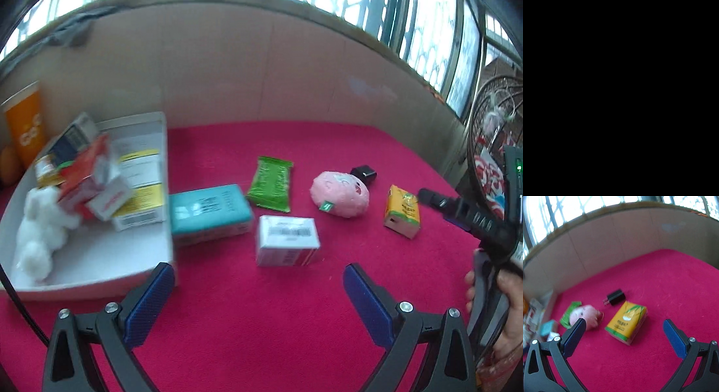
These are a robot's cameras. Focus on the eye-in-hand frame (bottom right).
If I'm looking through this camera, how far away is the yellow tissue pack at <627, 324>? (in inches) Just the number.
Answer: 5.9
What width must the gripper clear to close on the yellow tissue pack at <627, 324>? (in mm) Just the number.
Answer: 52
